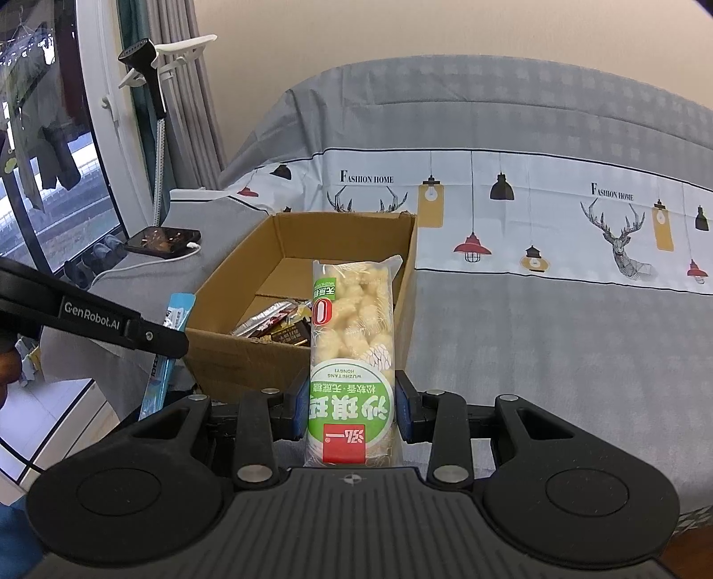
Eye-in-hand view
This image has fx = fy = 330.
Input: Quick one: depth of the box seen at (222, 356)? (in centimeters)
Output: About 37.0 centimeters from the camera.
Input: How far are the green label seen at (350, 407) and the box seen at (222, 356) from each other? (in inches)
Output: About 11.9 inches apart.
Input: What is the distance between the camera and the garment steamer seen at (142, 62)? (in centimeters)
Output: 58.6 centimeters.
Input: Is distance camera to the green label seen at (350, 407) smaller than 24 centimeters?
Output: Yep
